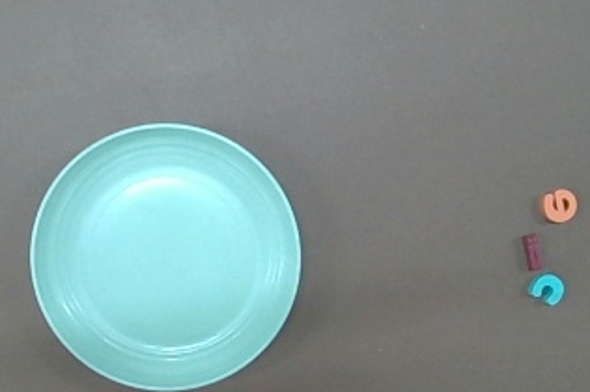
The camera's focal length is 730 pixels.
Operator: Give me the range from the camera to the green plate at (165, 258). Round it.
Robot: Roughly 22 in.
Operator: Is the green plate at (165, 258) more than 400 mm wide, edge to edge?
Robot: no
